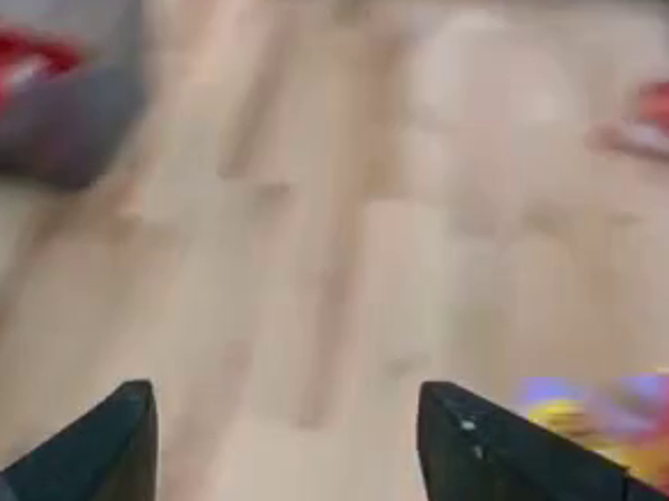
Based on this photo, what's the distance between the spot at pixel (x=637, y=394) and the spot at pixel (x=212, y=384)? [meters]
0.19 m.
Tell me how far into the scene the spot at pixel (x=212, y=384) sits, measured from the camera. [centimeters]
33 cm.
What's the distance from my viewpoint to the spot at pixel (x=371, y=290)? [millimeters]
382 mm.
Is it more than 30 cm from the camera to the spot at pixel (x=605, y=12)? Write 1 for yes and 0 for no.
1
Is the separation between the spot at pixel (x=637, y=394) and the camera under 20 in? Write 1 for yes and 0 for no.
1
